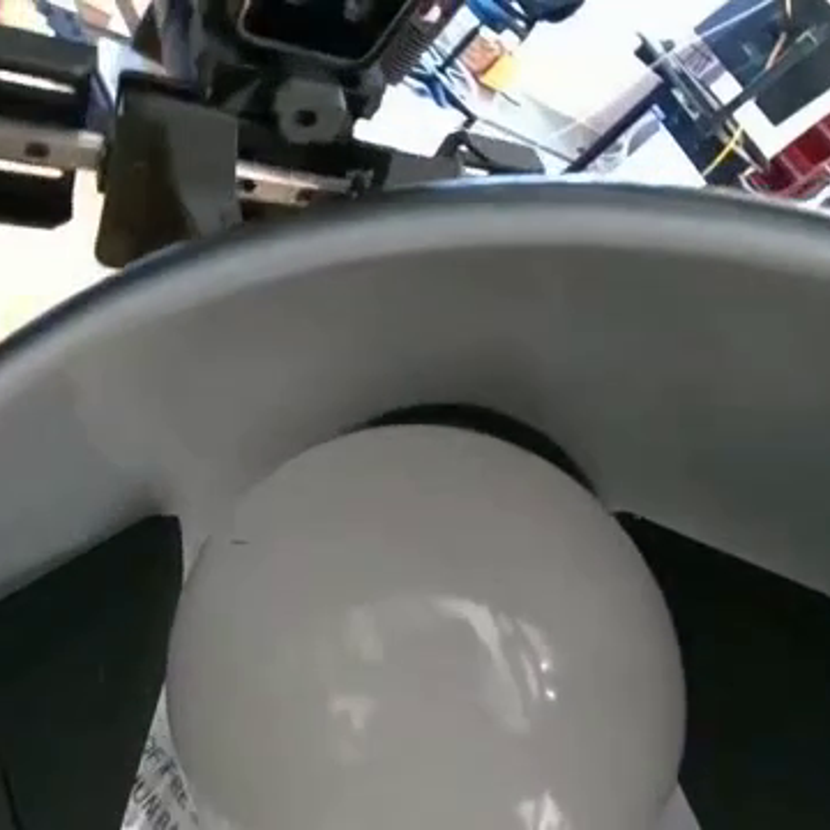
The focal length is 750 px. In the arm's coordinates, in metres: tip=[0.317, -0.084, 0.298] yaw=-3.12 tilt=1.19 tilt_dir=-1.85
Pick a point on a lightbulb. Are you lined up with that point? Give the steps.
Lightbulb: at (425, 623)
Where the gripper would land if lowered vertically: left of the image
Offset right in the image ≈ -0.016 m (measured in the arm's xy plane; from this camera angle, the point appears right of the landing spot)
Offset up in the image ≈ -0.026 m
Image right, in the arm's axes = (cos(yaw), sin(yaw)) = (cos(-3.12), sin(-3.12)) = (-1.000, -0.022)
Image up, in the arm's axes = (-sin(yaw), cos(yaw)) = (0.022, -1.000)
Move = offset right × image right + offset up × image up = -0.016 × (-1.000, -0.022) + (-0.026) × (0.022, -1.000) = (0.015, 0.026) m
Target = tip + move = (0.317, -0.084) + (0.015, 0.026) = (0.332, -0.058) m
Distance to move = √(0.015² + 0.026²) = 0.030 m
Lined up (within 0.02 m)? 0.030 ≥ 0.02, so no
